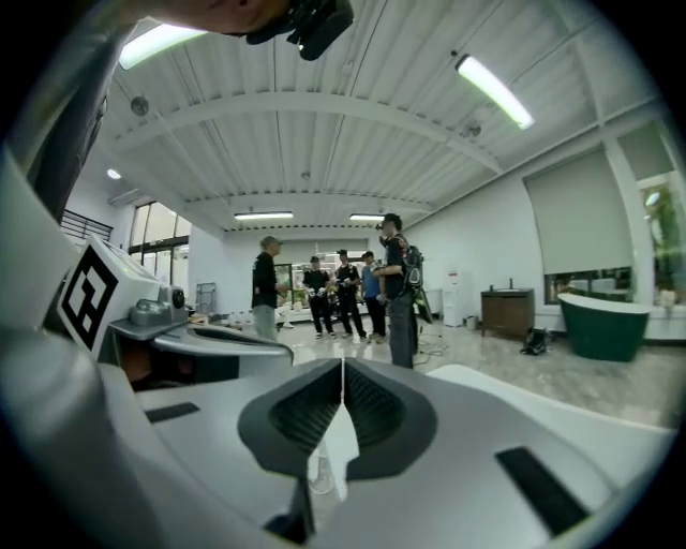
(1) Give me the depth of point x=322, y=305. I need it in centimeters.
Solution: roughly 319.4 centimeters
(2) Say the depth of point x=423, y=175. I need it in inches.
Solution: roughly 97.3 inches
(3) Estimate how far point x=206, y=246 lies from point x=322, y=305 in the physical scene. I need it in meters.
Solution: roughly 3.858 meters
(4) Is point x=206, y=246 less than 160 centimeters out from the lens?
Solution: no
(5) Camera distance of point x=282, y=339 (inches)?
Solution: roughly 123.7 inches
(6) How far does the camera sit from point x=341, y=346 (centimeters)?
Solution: roughly 263.5 centimeters
